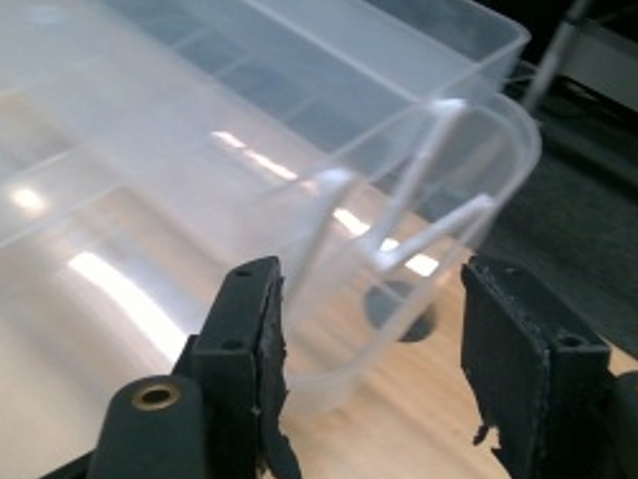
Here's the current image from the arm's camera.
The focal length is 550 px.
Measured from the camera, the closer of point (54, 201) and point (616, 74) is point (54, 201).
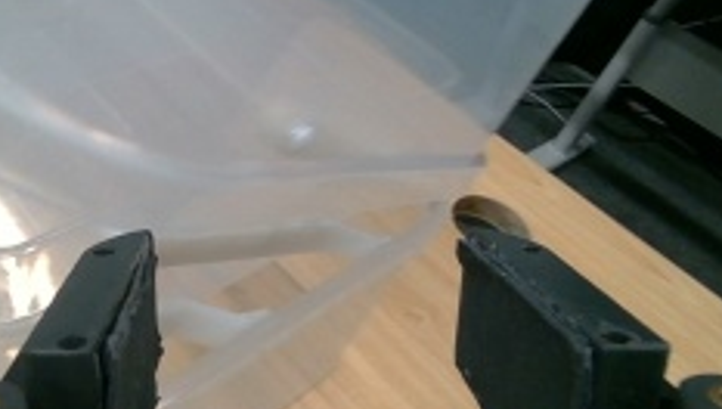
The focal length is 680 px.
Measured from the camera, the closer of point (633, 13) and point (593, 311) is point (593, 311).
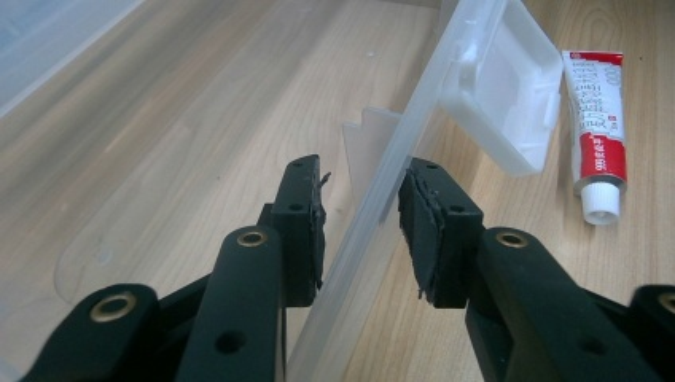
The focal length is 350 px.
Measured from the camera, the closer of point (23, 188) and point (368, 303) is point (368, 303).
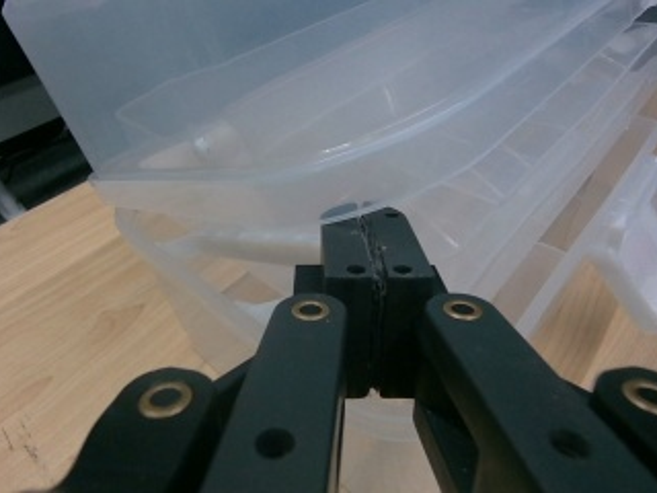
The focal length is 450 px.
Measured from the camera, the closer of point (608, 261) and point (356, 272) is point (356, 272).
